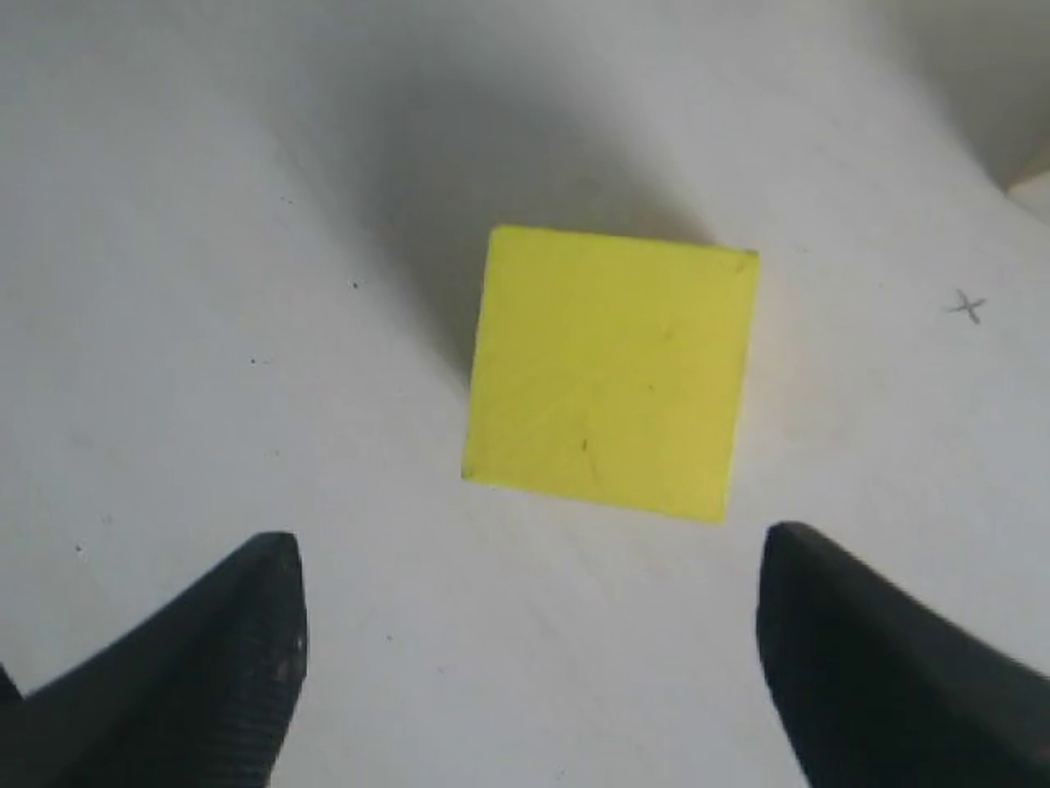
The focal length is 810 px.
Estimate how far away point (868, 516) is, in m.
0.226
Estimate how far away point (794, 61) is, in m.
0.226
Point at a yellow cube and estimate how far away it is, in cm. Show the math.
Position in the image: (604, 371)
Edges: (475, 351), (743, 388)
Apparent span = √((743 − 475)² + (388 − 351)²) = 271 px
Physical span ≈ 5.9 cm
Distance = focal length × physical span / apparent span = 810 × 5.9 / 271 = 17.6 cm
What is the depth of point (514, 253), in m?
0.180
